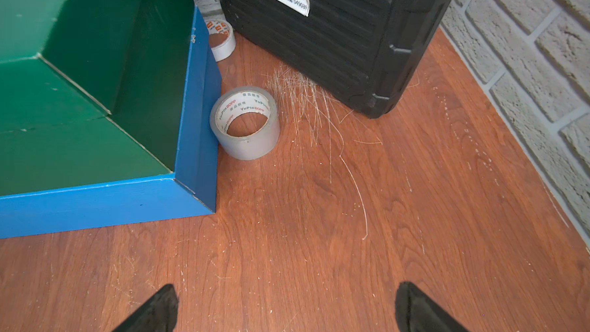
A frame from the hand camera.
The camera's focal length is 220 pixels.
Input: From the camera's view, which side of the dark green shoebox at column 34, row 95 should I push, right or left, to slide it toward the grey tape roll at column 244, row 122?
Output: Left
Input: If you faced the camera, which of your ears, left or right, would be nearer to the bright blue shoebox at column 85, row 204?
Output: Right
Input: If the dark green shoebox at column 34, row 95 were shoved to the right across the picture, would it head toward the middle or the edge?
Output: The middle
Input: With y pointing up, when moving the mouse from the dark green shoebox at column 34, row 95 to the bright blue shoebox at column 85, row 204, is the vertical offset positive or negative?
Output: Negative
Input: If the grey tape roll at column 244, row 122 got shoved toward the bright blue shoebox at column 85, row 204, would it move to the right from the camera's view?
Output: No
